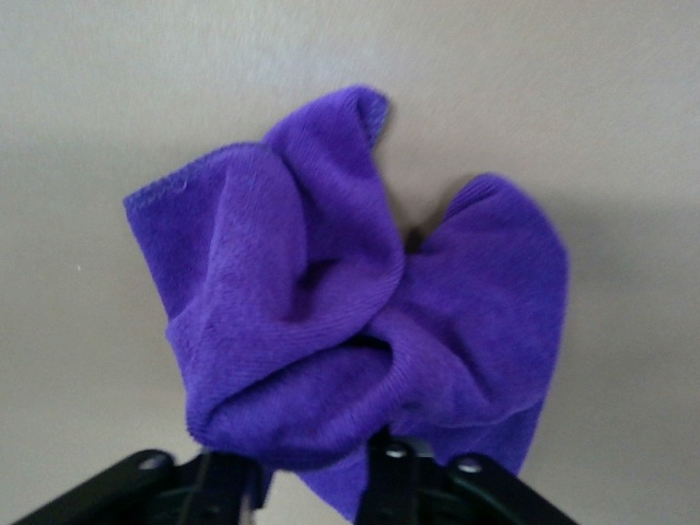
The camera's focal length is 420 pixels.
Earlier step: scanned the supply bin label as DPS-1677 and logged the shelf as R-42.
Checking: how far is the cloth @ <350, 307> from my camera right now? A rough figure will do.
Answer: About 13 cm
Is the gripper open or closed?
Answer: Open
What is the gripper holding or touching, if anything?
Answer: Possibly touching the purple cloth's edge
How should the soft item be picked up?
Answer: Pinch a raised fold gently
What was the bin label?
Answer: DPS-1677
